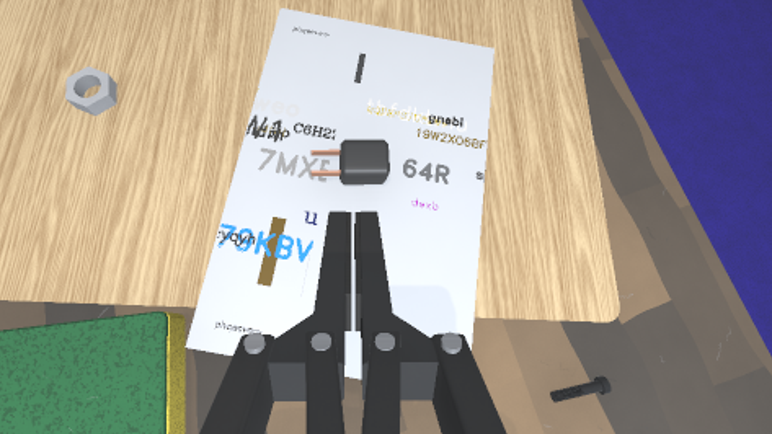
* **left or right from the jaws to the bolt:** right
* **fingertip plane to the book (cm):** 11
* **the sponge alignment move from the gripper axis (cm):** left by 14; down by 10
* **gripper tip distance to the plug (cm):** 11
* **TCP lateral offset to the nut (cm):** left by 17
